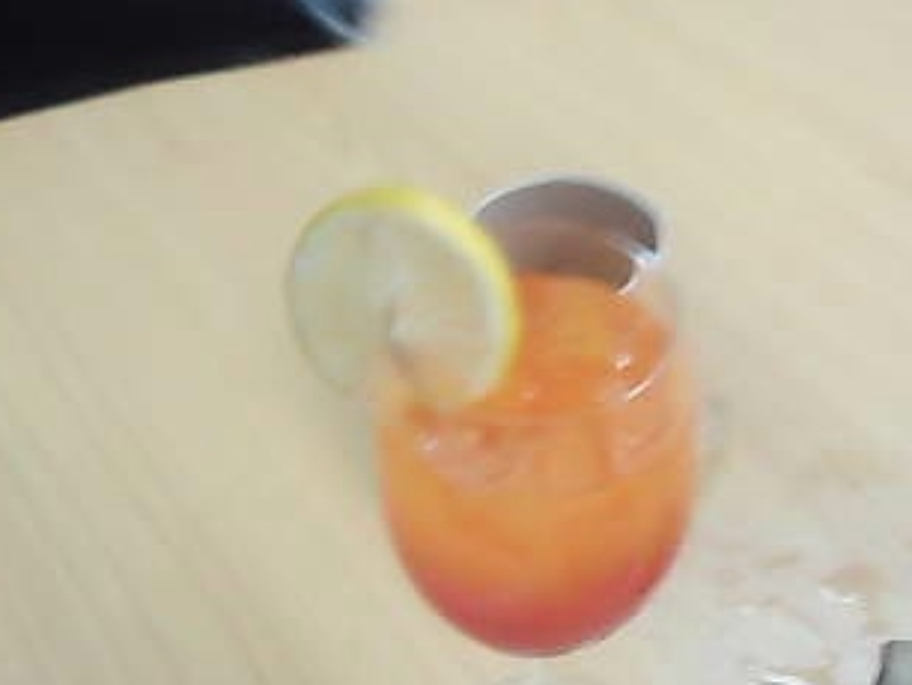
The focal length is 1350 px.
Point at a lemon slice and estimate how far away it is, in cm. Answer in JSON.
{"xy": [400, 287], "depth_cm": 29.9}
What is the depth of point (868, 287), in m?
0.587
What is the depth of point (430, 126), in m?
0.695
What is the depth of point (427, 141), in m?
0.687
